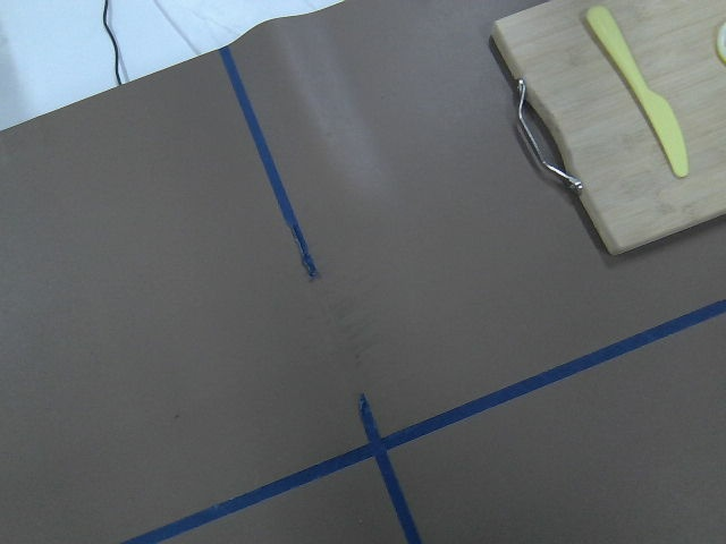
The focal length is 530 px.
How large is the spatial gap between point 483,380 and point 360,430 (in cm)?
10.6

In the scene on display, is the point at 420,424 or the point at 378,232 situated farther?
the point at 378,232

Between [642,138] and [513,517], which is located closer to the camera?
[513,517]

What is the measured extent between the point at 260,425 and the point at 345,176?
0.225m

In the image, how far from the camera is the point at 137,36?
0.625 m

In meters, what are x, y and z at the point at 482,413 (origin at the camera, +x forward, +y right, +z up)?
(0.414, 0.093, -0.108)

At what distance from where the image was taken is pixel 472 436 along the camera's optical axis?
410 mm

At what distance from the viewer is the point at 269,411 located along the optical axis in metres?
0.424

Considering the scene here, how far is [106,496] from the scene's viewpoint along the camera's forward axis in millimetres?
416

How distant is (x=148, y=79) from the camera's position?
0.511 metres

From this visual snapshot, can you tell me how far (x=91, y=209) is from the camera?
47.9 cm

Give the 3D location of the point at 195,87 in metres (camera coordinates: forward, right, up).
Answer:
(0.505, -0.161, 0.180)

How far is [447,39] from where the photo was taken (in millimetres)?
500

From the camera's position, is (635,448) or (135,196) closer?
(635,448)

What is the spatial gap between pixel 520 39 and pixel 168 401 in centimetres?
44.1

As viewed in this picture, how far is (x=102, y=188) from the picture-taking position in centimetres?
48.4

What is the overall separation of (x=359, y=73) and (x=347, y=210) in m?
0.138

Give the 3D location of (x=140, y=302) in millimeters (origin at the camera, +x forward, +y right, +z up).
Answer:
(454, -192, -23)

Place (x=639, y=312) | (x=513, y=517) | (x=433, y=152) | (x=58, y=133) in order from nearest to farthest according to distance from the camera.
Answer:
(x=513, y=517), (x=639, y=312), (x=433, y=152), (x=58, y=133)

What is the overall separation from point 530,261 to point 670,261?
0.114m

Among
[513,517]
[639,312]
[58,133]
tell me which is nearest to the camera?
[513,517]

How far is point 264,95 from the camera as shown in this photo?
1.632 feet

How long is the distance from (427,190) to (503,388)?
178mm
